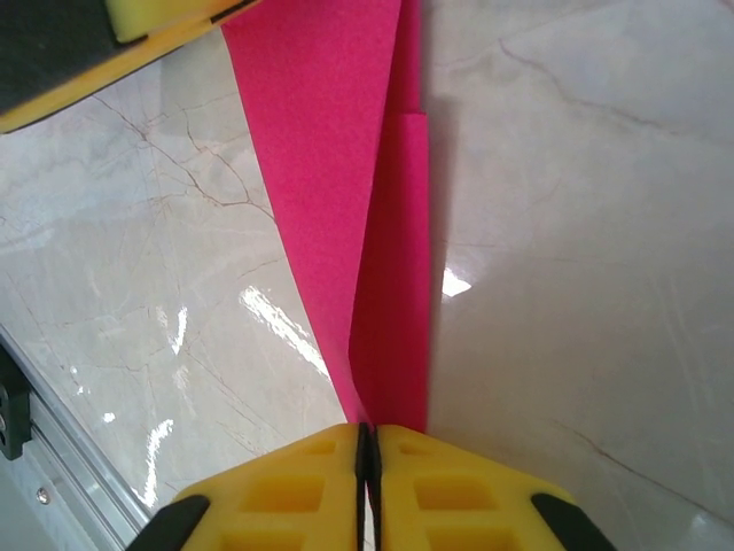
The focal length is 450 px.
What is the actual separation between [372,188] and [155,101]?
68 millimetres

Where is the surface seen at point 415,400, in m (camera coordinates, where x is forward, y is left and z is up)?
(0.087, -0.010, -0.024)

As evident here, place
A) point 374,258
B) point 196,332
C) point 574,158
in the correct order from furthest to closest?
point 196,332 → point 374,258 → point 574,158

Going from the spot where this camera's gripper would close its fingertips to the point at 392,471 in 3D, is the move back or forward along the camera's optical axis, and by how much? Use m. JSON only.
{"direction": "back", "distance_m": 0.024}

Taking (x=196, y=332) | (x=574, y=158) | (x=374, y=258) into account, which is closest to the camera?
(x=574, y=158)

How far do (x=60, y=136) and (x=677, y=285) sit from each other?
0.548 ft

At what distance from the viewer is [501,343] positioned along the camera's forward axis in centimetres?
7.6

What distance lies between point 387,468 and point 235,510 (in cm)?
2.3

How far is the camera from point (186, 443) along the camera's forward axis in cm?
15.1

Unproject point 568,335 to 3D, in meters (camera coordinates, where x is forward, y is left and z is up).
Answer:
(0.069, -0.032, -0.009)

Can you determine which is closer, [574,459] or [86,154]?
[574,459]

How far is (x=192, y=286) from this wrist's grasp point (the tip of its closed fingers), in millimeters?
65

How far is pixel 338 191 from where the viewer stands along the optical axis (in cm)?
8.3

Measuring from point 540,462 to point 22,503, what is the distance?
0.366 m

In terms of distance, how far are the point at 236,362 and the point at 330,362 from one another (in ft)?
0.117

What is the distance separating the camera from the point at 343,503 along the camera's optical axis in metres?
0.061

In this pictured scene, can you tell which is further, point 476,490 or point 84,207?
point 84,207

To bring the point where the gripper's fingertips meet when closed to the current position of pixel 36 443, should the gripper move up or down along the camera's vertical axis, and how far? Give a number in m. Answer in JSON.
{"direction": "down", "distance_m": 0.060}

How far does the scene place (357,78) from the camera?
7.4 centimetres

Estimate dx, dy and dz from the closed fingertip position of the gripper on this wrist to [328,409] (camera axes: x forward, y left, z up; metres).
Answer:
(0.012, 0.009, 0.004)

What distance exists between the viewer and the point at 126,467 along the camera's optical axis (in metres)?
0.187

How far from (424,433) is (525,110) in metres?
0.062

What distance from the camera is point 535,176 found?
6.6 cm

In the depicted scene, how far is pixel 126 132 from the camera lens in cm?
12.1

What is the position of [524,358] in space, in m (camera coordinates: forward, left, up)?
(0.074, -0.027, -0.013)

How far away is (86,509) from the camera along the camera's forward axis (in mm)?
233
